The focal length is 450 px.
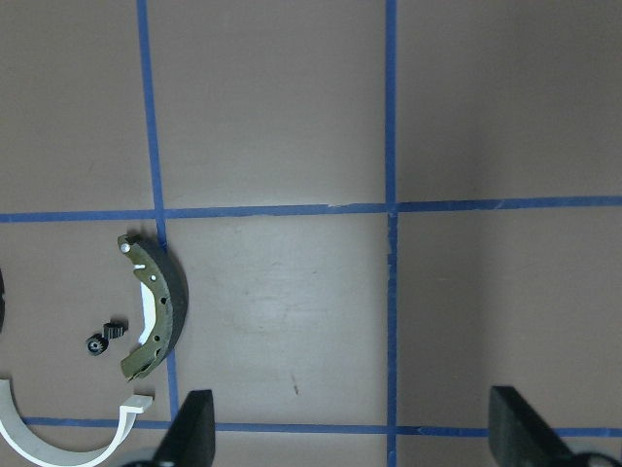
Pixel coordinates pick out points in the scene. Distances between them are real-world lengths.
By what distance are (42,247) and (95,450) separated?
24.6 centimetres

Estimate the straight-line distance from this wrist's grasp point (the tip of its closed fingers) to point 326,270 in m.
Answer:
0.308

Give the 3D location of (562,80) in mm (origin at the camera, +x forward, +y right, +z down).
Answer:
(416, 230, -143)

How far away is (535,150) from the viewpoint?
0.428 metres

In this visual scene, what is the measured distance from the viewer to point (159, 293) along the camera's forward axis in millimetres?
468

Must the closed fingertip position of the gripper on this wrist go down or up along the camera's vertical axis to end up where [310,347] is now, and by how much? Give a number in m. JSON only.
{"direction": "down", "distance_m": 0.063}

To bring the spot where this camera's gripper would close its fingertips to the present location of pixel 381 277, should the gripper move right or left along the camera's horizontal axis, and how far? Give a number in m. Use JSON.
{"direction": "right", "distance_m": 0.057}

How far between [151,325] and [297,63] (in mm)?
309

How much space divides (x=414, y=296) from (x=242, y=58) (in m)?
0.293

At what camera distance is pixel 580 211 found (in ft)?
1.420

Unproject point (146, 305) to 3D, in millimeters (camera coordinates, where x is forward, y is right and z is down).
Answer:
(480, -178, 75)

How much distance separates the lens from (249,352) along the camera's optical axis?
0.491m

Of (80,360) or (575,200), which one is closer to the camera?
(575,200)

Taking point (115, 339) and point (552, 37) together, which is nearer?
point (552, 37)

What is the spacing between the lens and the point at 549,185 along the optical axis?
432mm

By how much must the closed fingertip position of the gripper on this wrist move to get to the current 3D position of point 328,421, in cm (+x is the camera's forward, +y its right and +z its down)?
(33.5, 0.3, 14.7)

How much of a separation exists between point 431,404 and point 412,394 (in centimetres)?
2.2

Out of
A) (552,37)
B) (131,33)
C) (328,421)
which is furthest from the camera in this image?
(328,421)

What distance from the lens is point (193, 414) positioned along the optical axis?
127 millimetres

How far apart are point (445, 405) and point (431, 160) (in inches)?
10.16

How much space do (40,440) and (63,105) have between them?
1.279ft

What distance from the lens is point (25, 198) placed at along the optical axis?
1.599ft

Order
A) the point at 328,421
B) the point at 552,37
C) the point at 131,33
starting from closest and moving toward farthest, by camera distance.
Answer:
1. the point at 552,37
2. the point at 131,33
3. the point at 328,421

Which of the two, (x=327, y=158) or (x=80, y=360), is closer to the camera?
(x=327, y=158)

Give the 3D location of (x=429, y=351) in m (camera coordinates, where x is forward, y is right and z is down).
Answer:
(0.471, 0.121, 0.122)

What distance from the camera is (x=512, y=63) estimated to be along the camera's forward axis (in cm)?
41.8

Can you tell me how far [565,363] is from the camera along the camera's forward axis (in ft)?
1.505
